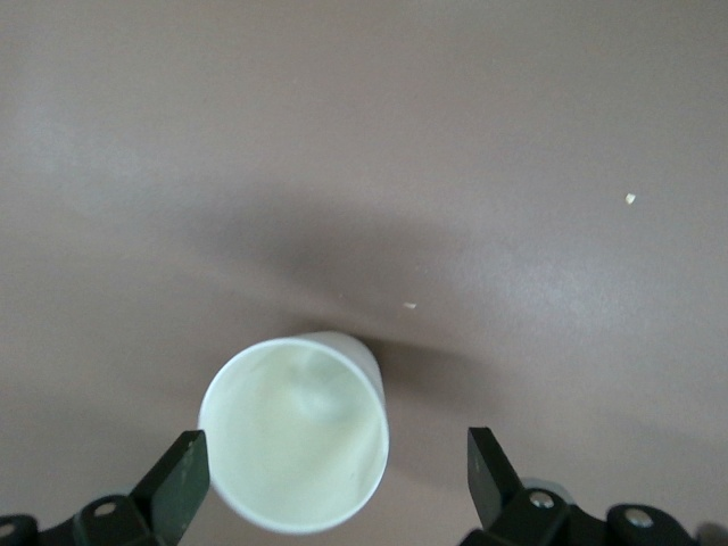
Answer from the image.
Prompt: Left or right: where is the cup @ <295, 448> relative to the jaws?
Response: left

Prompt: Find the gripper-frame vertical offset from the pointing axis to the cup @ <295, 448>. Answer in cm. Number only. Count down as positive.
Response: 3.3

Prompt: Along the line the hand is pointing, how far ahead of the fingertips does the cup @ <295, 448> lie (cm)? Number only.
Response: 5.1

